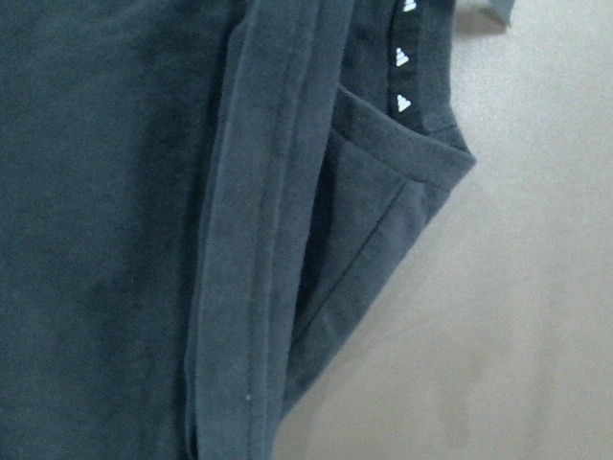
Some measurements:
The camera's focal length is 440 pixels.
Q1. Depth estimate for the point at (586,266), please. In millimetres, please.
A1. The depth is 173 mm.

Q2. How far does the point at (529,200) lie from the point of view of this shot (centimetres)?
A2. That's 17.3 cm.

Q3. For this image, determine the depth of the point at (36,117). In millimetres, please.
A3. 141 mm or so.

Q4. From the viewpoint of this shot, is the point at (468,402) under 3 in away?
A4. No

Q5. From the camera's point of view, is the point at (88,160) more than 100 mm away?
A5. Yes

